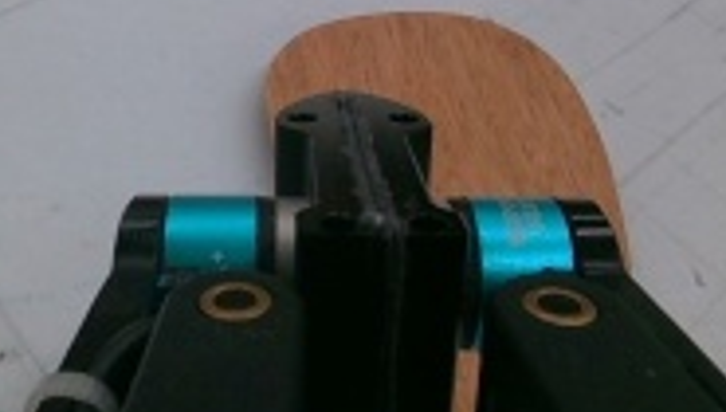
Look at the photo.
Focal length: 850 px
Looking at this photo, what's the depth of point column 704, row 84? In m, please.
=> 0.232m
Let me know whether the spatula blade at column 500, row 100 is farther from the camera than 0.4m. True or false?
=> False
What's the depth of point column 645, row 127 in this frame? In m, please.
=> 0.218m
which of point column 9, row 13 and point column 64, row 264 does the camera see from farther away
=> Point column 9, row 13
Estimate depth: point column 594, row 170. In m, please.
=> 0.193m
In this photo, does point column 457, row 33 lie less than 0.4m from the point the shot was taken from? True or false?
=> True
Work out how far point column 680, row 253 is from the camera's viewpoint. In m, please.
=> 0.197m
Find the distance between point column 680, row 253 and the spatula blade at column 500, row 100. In m, please.
=> 0.051m
